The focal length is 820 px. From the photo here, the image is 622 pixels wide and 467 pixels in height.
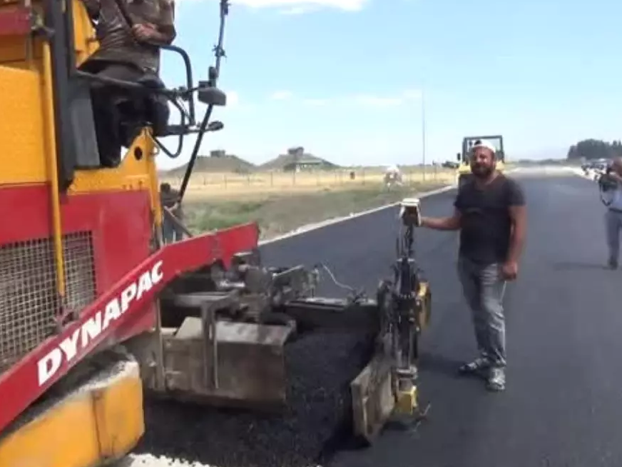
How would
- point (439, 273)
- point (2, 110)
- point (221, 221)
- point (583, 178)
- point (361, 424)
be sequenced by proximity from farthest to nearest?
1. point (583, 178)
2. point (221, 221)
3. point (439, 273)
4. point (361, 424)
5. point (2, 110)

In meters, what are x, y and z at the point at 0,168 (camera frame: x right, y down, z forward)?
(-1.21, -0.25, 3.20)

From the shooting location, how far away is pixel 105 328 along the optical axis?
11.5 ft

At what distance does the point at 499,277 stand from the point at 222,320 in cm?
232

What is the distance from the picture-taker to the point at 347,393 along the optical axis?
5.15 m

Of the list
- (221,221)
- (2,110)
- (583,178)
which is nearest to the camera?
(2,110)

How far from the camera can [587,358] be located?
6.58 m

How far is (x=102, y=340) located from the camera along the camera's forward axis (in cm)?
354

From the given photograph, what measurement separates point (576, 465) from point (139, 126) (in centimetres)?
291

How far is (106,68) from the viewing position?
3834mm

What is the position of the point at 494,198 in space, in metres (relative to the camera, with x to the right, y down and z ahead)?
(1.33, -0.25, 5.88)

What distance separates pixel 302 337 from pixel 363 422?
1.64 metres

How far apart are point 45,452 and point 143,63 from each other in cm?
188

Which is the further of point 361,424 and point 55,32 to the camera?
point 361,424

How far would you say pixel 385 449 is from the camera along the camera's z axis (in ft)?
15.0

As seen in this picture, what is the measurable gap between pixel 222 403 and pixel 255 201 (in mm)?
33495

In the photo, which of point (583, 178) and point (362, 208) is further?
point (583, 178)

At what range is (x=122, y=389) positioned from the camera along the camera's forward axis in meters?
3.61

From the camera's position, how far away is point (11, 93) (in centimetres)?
326

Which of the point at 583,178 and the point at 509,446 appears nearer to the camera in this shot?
the point at 509,446

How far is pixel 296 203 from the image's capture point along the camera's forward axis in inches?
1376

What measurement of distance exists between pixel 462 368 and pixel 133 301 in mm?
3208

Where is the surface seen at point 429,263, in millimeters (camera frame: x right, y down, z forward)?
(1839, 461, 12714)
